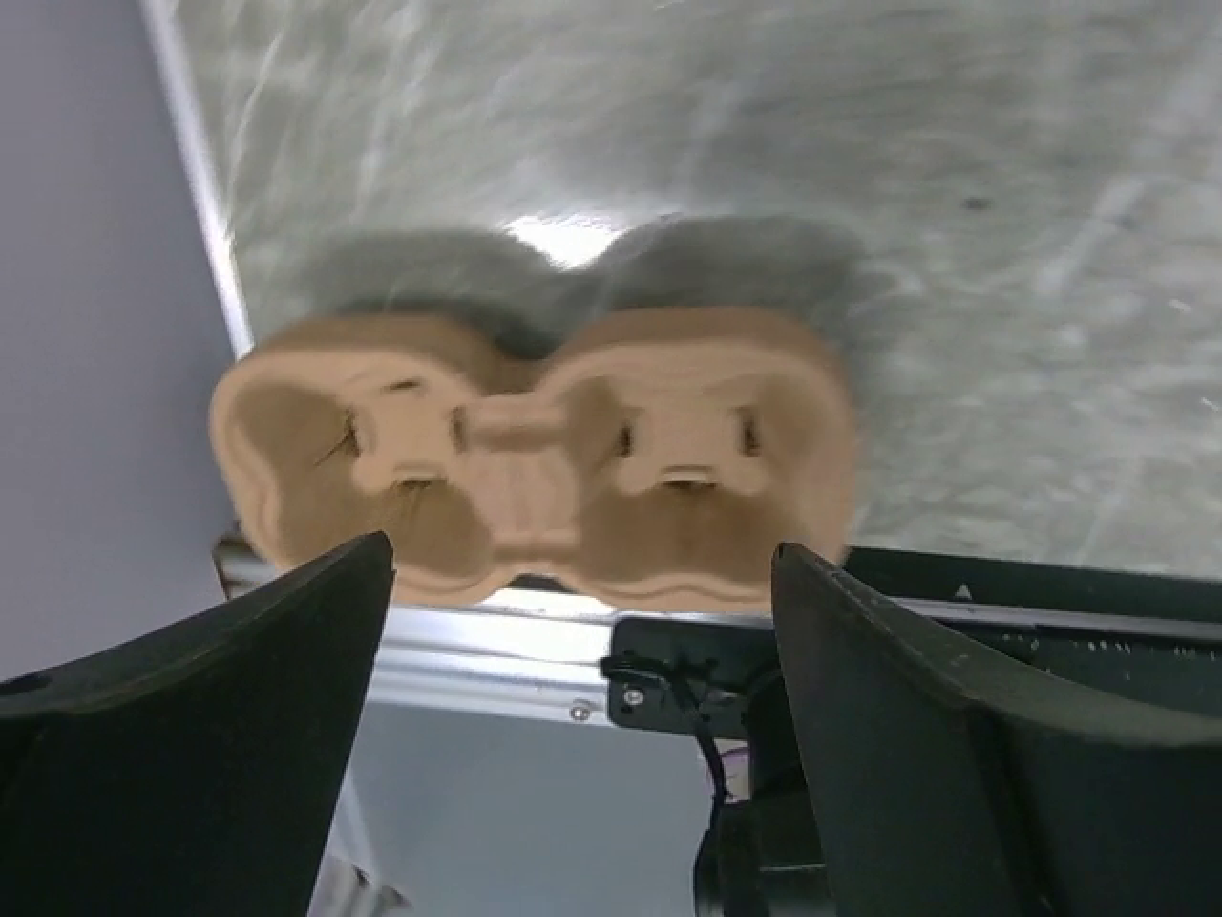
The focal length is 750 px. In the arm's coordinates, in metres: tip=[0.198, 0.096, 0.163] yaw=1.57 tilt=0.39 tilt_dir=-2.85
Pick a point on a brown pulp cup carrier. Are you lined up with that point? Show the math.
Brown pulp cup carrier: pixel (638, 467)
Spot straight below the gripper: (626, 380)
Error right in the image: about 0.001 m
Error up in the image: about -0.054 m
Image right, in the arm's axes = (cos(yaw), sin(yaw)) = (cos(1.57), sin(1.57)) = (0.001, 1.000)
Image up, in the arm's axes = (-sin(yaw), cos(yaw)) = (-1.000, 0.001)
Move = error right * image right + error up * image up = 0.001 * (0.001, 1.000) + (-0.054) * (-1.000, 0.001) = (0.054, 0.001) m
Target = tip + move = (0.198, 0.096) + (0.054, 0.001) = (0.252, 0.097) m
Length of the move = sqrt(0.054^2 + 0.001^2) = 0.054 m
Lined up (within 0.02 m)? 0.054 >= 0.02, so no
